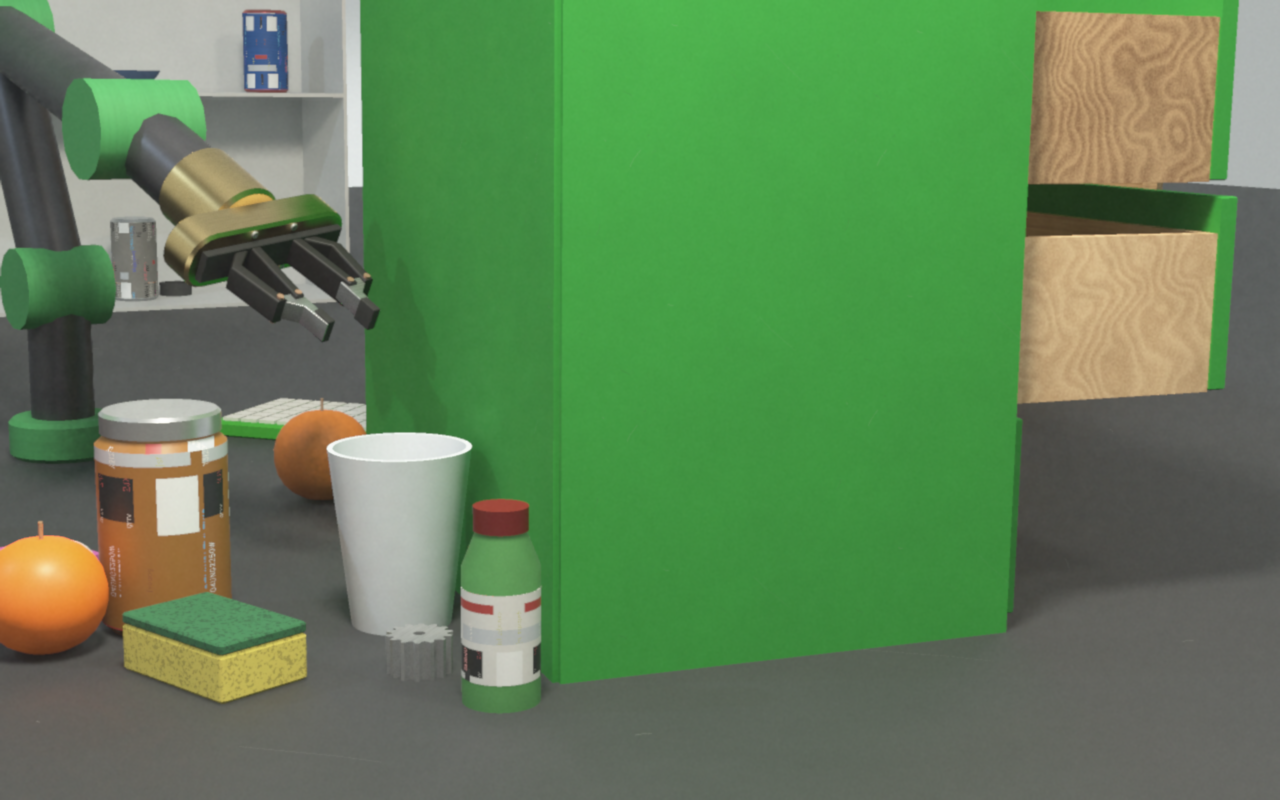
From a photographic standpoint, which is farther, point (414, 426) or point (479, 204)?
point (414, 426)

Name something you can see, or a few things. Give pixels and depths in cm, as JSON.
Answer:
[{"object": "bottle", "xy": [501, 611], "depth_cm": 94.0}, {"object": "cup", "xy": [400, 525], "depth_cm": 106.1}]

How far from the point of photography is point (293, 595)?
1.164 metres

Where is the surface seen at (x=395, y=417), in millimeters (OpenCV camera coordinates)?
(-179, 13, 1311)

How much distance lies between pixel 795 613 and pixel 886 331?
173mm

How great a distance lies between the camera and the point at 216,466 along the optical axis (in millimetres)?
1069

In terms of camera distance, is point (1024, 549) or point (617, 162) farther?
point (1024, 549)

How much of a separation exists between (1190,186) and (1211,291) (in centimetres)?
560.3

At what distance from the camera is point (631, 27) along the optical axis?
0.949 m

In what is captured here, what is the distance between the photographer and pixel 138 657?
1.001 meters

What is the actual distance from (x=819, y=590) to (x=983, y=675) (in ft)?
0.345

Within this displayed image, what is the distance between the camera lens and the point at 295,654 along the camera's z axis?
0.991 metres

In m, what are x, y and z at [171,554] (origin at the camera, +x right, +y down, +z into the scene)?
(-0.276, 0.091, 1.055)

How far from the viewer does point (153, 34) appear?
108.64 inches

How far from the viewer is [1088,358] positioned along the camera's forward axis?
110.7 cm

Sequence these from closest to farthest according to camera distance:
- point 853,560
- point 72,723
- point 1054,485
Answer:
point 72,723 < point 853,560 < point 1054,485

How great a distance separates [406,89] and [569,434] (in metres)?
0.367

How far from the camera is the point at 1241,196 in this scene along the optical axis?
5854 millimetres
